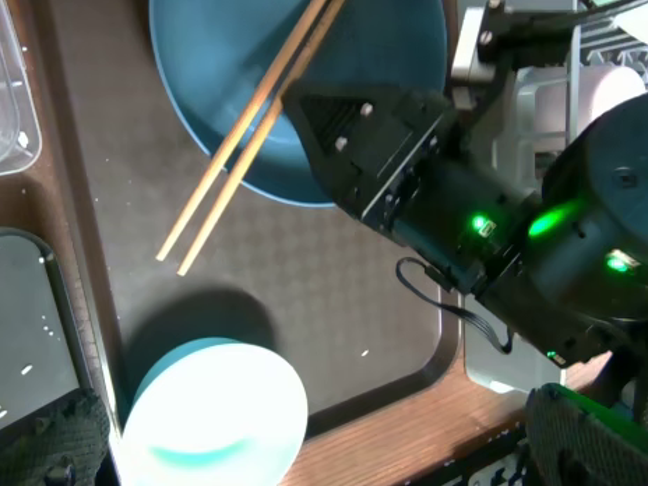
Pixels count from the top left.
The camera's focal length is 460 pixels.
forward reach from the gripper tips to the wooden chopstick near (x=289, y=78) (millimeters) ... 210
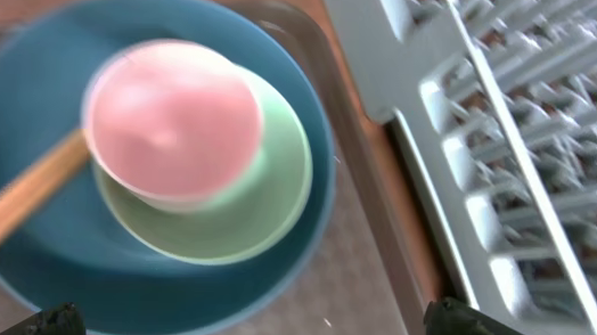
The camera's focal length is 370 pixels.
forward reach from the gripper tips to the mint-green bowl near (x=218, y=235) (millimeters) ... 108
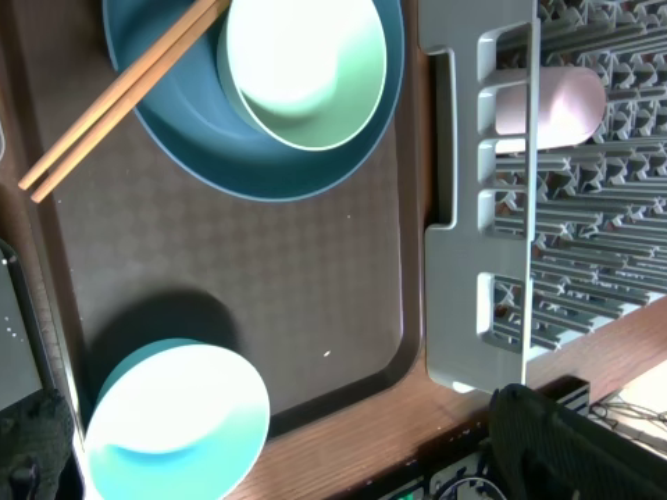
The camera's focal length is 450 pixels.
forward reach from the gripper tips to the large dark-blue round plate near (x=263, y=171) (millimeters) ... 240
